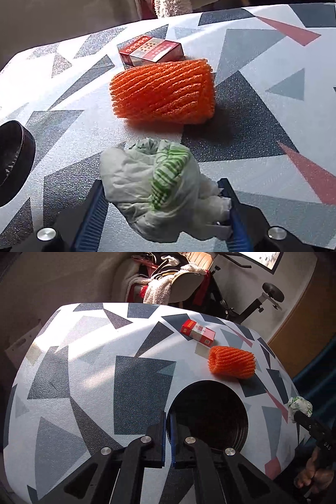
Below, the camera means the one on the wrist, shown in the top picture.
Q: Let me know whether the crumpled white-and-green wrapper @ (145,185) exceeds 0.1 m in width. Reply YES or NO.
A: NO.
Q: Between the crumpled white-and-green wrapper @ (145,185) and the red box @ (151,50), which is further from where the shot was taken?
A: The red box.
